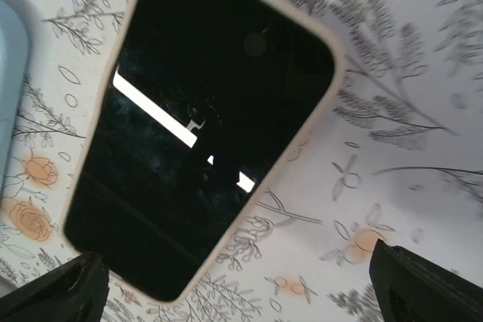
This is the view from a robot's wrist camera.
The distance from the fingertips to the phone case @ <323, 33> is 8 cm.
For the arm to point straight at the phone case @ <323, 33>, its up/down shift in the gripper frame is 7 cm up.
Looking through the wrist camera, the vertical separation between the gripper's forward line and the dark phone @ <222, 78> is 5 cm up.
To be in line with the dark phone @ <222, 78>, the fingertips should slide 1 cm to the left.
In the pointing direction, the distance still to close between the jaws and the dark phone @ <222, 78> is 3 cm.
